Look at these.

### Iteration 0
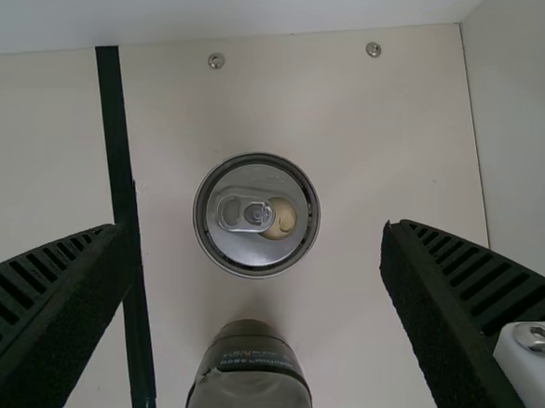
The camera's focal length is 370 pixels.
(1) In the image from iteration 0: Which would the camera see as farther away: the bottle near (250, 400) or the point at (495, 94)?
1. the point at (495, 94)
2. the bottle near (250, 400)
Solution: 1
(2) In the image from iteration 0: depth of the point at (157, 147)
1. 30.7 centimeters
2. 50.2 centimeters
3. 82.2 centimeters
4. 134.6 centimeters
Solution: 1

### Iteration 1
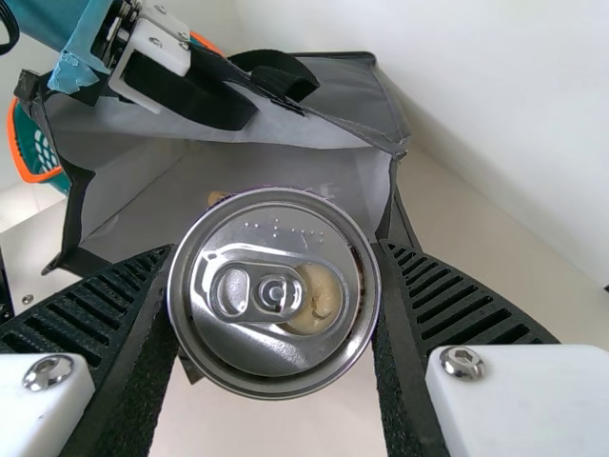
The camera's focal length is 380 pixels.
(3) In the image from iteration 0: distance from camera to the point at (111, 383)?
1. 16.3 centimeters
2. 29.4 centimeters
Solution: 2
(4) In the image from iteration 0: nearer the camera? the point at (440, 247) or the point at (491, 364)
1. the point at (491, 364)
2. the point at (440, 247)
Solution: 1
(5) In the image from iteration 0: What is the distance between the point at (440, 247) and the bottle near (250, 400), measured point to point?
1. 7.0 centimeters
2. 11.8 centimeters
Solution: 2
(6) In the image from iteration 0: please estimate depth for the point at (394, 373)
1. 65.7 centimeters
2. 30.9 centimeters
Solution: 2
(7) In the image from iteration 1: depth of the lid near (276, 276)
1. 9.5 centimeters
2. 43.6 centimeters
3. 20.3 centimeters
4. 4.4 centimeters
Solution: 1
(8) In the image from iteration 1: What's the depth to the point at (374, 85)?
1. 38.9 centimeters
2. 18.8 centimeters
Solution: 1
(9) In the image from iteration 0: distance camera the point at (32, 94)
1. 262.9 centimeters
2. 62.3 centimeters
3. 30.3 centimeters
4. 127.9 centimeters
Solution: 3
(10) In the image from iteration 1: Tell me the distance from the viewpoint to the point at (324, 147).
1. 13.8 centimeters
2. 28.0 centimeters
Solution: 2
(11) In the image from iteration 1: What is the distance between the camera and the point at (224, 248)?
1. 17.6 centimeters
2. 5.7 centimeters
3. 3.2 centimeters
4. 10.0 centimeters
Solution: 4
